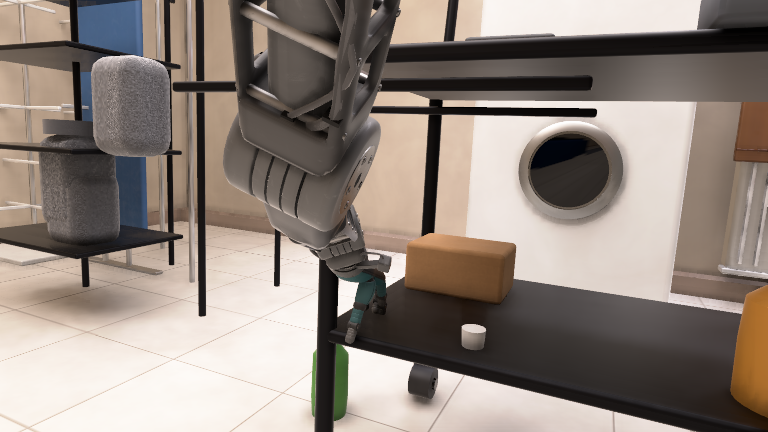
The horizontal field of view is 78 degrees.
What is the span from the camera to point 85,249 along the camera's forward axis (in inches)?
63.75

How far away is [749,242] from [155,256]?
3.09 m

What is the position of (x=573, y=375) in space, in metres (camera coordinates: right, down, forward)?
(0.279, 0.235, 0.701)

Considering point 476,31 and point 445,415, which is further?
point 476,31

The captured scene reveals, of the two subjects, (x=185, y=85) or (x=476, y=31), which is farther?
(x=476, y=31)

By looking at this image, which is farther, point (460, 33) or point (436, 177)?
point (460, 33)

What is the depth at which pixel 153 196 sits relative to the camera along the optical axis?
12.216 ft

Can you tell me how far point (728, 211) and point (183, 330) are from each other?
2.64 metres

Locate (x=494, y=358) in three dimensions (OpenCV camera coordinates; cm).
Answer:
(17.3, 22.3, 74.6)

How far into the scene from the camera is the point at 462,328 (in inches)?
30.83

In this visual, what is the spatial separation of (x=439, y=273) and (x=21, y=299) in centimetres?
186.5

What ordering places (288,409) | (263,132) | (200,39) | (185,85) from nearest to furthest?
(263,132), (185,85), (288,409), (200,39)

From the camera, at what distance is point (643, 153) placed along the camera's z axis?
185.0 centimetres

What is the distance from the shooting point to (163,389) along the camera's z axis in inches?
51.82

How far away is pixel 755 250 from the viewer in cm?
222.5

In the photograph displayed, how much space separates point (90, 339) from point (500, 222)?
1637mm

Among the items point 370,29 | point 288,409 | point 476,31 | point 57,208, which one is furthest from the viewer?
point 476,31

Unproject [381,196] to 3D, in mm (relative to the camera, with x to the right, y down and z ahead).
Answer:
(-17, -134, 3267)

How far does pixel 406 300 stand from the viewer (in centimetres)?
100.6

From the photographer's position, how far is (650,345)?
0.83 m

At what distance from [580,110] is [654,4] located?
1.06 metres

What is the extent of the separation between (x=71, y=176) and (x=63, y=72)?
1.87 metres

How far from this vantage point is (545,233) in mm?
2036
